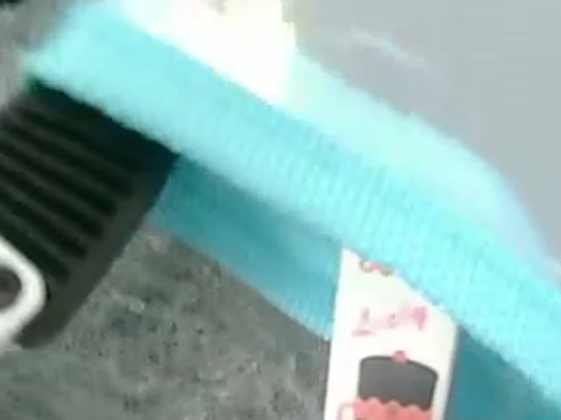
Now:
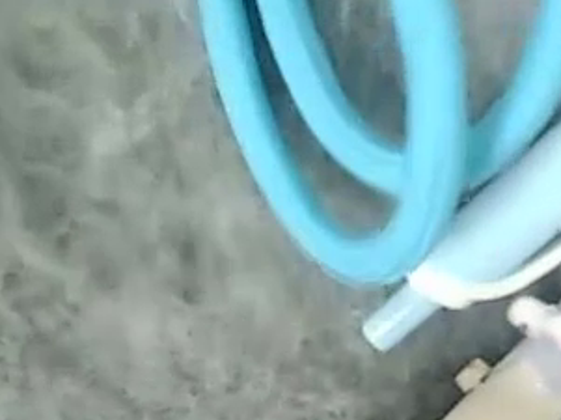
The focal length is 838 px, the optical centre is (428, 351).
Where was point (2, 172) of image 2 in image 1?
[290, 347]
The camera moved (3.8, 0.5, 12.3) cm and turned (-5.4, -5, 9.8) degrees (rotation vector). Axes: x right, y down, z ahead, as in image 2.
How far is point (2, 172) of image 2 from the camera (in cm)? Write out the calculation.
Same point in image 1: (290, 347)
Lens distortion: small
Without the rotation = (290, 347) rotated by (5.4, 5, -9.8) degrees = (358, 286)
Parallax in x = 358 − 2 = 356 px
Pixels from centre = 358 − 428 = -70 px
Depth = (focal length × move right − pixels from centre × move ahead) ÷ parallax = (838 × 3.8 − (-70) × 12.3) ÷ 356 = (3184.4 − (-861)) ÷ 356 = 4045.4 ÷ 356 = 11.4 cm
